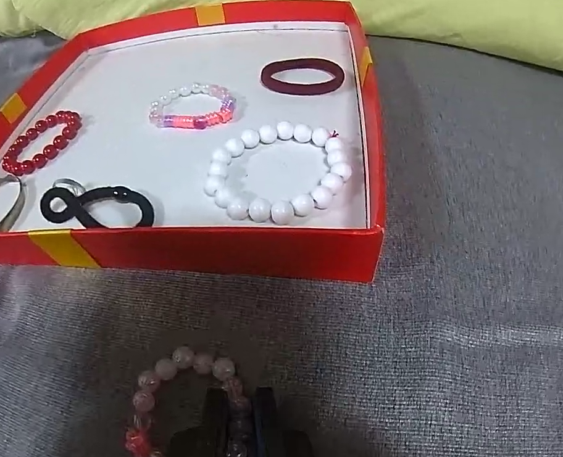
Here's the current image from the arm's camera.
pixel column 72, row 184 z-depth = 18.8 cm
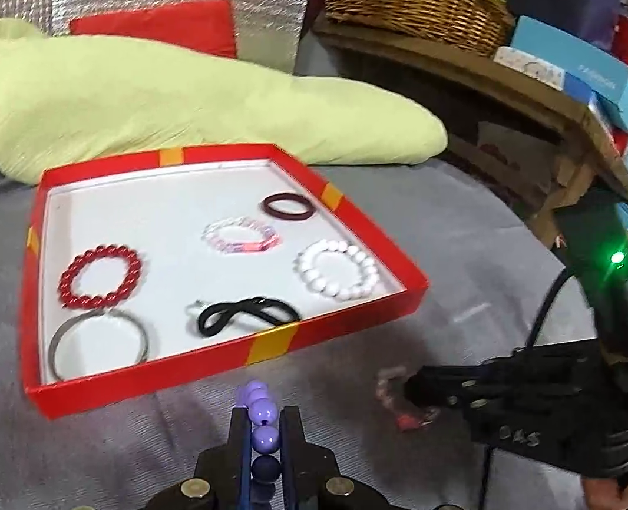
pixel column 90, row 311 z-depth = 19.7 cm
